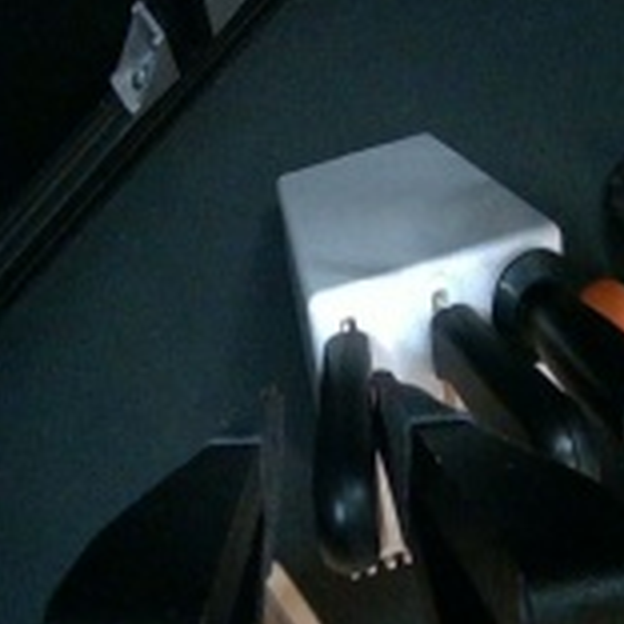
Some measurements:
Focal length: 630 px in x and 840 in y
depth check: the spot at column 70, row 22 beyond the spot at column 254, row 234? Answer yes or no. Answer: No.
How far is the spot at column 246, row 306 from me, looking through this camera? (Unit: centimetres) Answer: 30.9 cm.
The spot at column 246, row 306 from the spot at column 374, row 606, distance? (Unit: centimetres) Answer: 12.2 cm.
